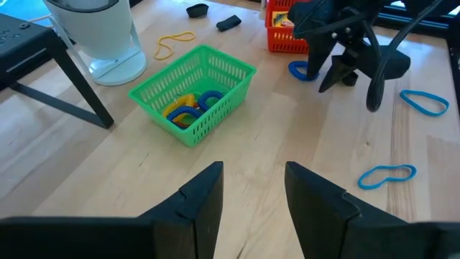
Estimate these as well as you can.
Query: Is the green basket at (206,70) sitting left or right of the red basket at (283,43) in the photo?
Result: left
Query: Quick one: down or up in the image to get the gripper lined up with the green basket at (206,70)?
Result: up
